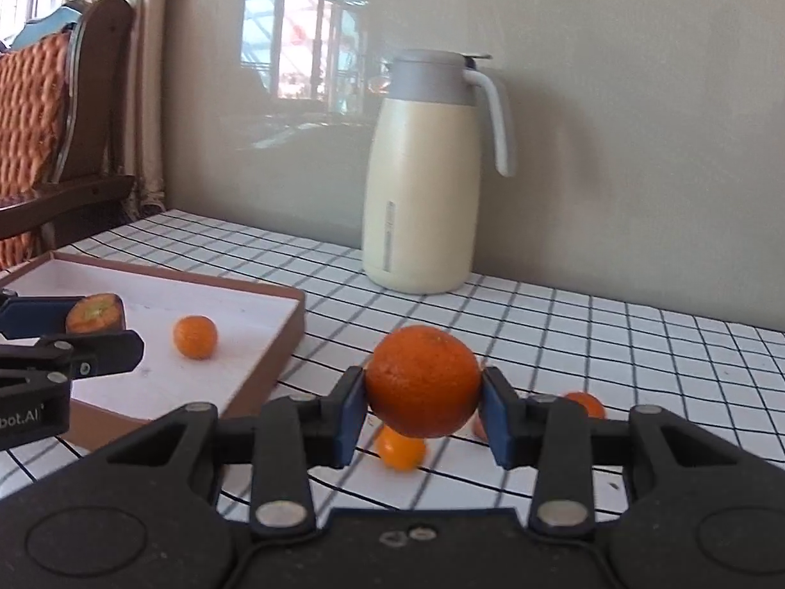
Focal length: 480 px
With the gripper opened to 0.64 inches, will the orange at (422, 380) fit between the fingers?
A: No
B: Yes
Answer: A
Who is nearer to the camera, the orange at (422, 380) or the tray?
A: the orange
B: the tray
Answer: A
